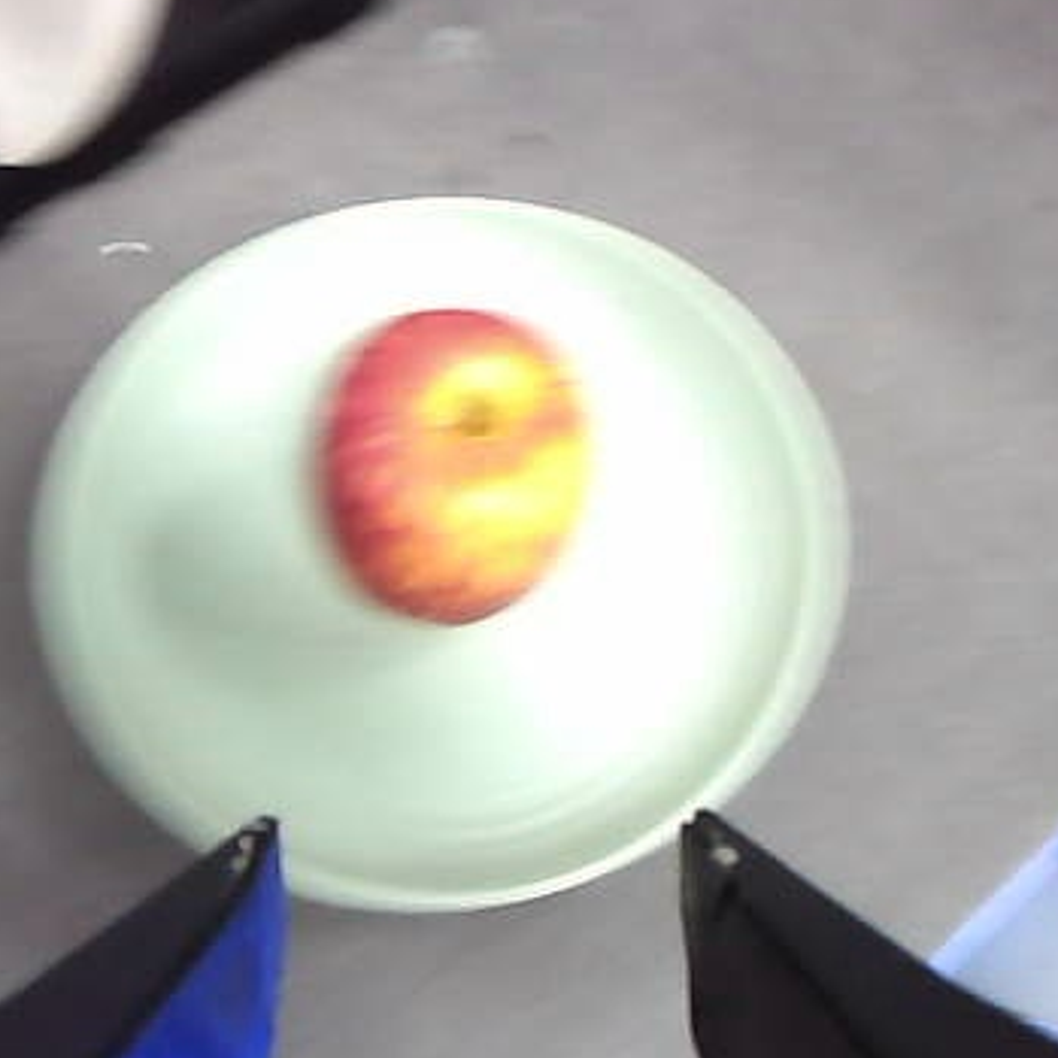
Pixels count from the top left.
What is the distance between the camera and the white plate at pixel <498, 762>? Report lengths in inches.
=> 13.7 in.
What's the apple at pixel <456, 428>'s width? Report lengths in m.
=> 0.064 m.
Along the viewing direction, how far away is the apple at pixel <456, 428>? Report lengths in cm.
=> 32.2 cm.
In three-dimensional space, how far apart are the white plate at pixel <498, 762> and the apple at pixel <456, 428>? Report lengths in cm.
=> 8.7 cm.
